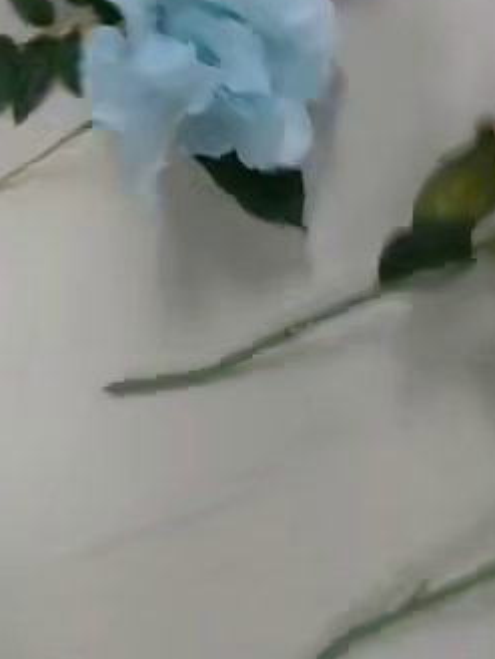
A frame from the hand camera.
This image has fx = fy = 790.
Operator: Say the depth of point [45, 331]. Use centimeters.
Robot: about 45.3 centimeters
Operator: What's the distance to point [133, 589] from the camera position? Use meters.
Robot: about 0.379 meters
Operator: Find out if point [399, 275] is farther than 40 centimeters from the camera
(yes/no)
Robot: no
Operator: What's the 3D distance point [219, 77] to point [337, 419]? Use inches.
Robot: about 6.1 inches
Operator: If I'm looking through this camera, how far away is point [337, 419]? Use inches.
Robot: about 13.7 inches
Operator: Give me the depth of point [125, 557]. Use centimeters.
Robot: about 38.6 centimeters
